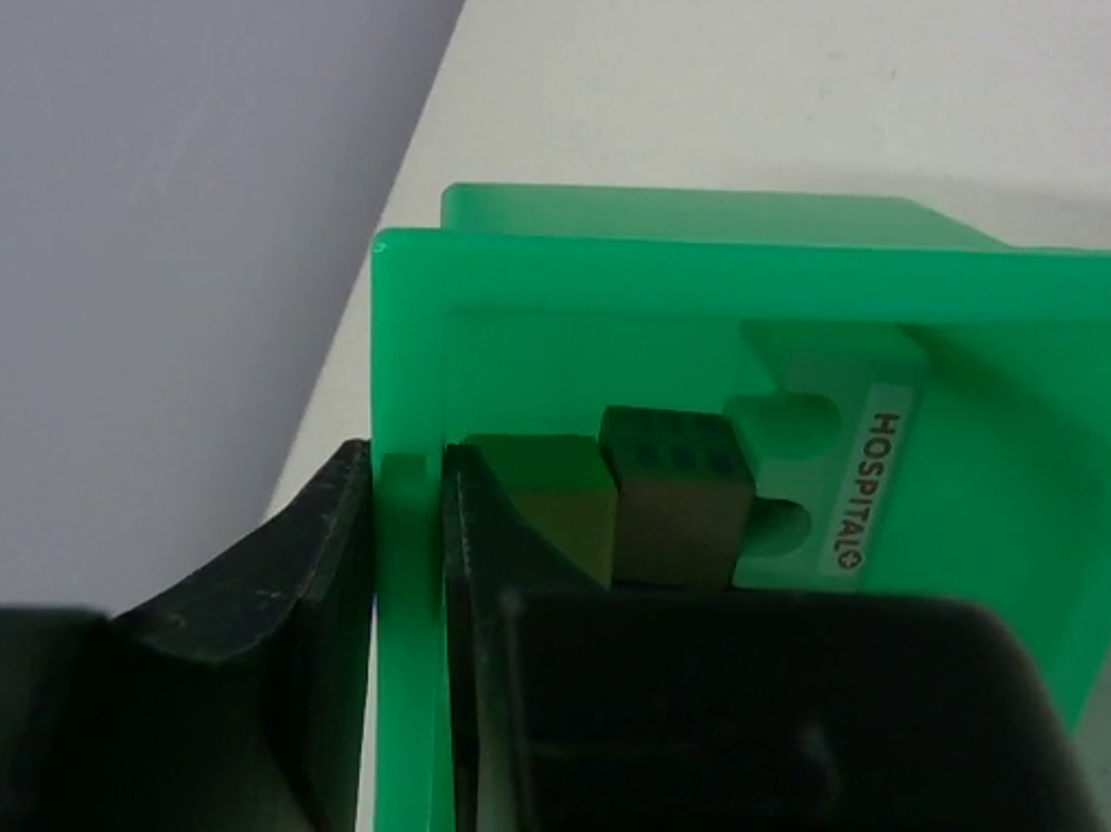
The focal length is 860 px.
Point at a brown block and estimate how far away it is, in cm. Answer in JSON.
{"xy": [697, 520], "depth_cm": 18.2}
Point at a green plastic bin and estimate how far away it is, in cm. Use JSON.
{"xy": [980, 520], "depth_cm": 17.8}
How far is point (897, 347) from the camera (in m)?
0.189
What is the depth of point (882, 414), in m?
0.193
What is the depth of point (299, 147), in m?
0.568
